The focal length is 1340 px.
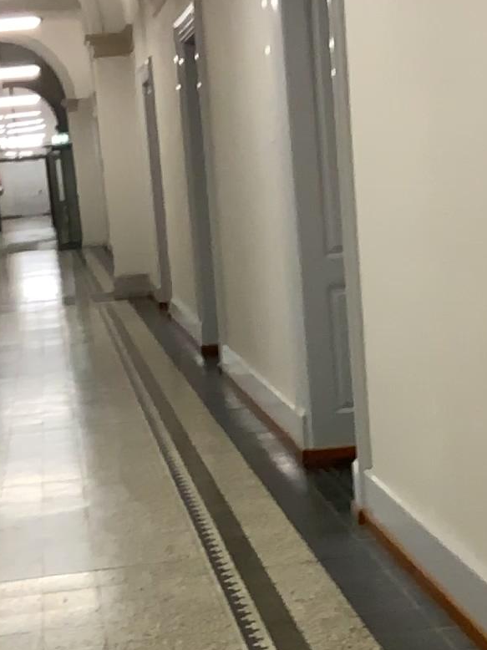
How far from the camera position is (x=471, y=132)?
3.76m

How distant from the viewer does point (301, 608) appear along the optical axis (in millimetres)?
4170

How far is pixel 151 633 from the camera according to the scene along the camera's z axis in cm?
407

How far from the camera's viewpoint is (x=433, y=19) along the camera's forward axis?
4.02 metres
